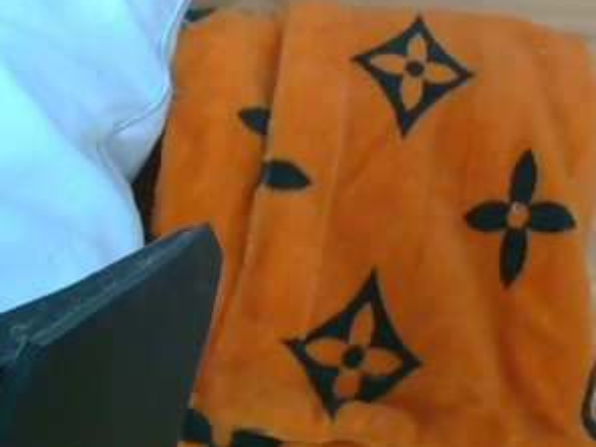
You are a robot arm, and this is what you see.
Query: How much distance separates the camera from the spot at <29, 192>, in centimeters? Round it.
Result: Roughly 28 cm.
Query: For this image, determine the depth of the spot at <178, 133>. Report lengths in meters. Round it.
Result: 0.37 m.
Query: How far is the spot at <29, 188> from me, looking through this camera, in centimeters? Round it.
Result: Roughly 28 cm from the viewpoint.
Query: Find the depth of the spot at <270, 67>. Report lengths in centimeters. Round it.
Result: 39 cm.
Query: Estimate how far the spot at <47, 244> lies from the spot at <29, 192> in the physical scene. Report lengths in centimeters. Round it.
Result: I'd say 2 cm.
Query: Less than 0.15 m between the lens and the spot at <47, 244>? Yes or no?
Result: no
